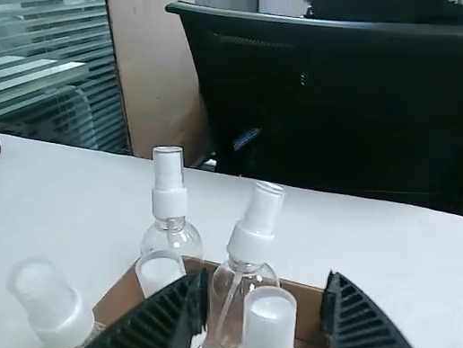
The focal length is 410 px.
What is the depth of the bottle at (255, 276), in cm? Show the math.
True size ≈ 3.4 cm
Endpoints: (223, 262), (276, 285)
Size in the image = √((276 − 223)² + (285 − 262)²) = 58 px
Distance from the camera = focal length × true size ÷ size in the image = 410 × 3.4 ÷ 58 = 24.0 cm
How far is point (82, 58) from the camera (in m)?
1.058
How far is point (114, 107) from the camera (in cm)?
112.6
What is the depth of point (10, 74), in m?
0.909
